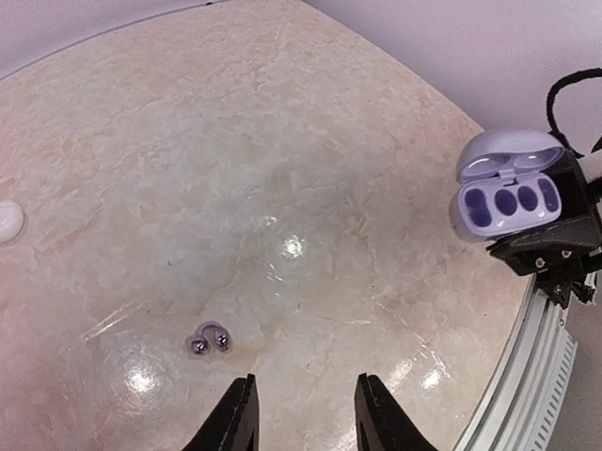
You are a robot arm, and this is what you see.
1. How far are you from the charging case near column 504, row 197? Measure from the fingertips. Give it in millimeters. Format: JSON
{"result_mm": 118}
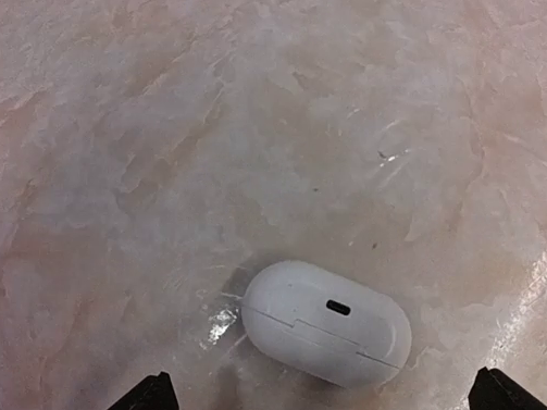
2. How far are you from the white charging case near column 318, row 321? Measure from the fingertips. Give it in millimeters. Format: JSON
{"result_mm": 41}
